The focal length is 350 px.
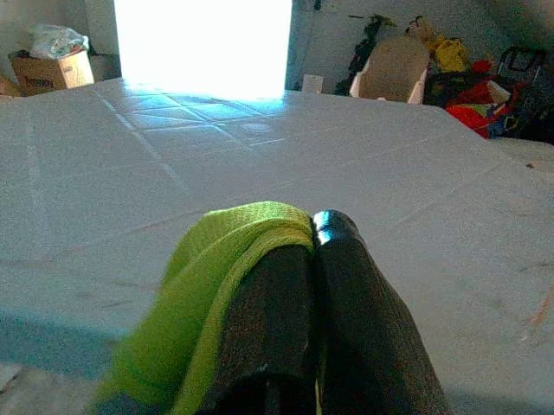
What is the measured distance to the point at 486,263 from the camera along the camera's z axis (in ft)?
0.853

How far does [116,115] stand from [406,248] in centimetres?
47.7

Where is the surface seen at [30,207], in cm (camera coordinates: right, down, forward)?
(-19.4, 0.2, 27.3)

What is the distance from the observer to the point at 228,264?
75 millimetres

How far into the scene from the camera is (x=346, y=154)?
467 mm

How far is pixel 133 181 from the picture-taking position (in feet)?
1.095

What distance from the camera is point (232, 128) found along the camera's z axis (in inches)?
20.86

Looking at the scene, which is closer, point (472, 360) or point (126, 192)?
point (472, 360)

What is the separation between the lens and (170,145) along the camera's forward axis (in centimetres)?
43.9

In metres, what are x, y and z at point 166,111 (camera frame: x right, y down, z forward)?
(-0.185, -0.154, 0.583)

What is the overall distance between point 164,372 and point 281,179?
11.95 inches

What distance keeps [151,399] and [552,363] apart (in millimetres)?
207

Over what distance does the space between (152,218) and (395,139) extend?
1.381 ft

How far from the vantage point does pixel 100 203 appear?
28.8 centimetres

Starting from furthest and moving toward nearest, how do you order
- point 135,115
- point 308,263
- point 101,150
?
point 135,115, point 101,150, point 308,263

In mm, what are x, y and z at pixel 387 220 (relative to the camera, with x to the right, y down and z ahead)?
(95, 15, 302)

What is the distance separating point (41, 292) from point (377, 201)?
277 millimetres

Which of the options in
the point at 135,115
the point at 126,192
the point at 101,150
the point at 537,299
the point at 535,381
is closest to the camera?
the point at 535,381

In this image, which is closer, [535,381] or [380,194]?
[535,381]

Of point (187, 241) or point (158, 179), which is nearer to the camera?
point (187, 241)

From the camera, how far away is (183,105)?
2.084 ft

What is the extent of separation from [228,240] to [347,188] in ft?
0.987

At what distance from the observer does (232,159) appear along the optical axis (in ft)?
1.362
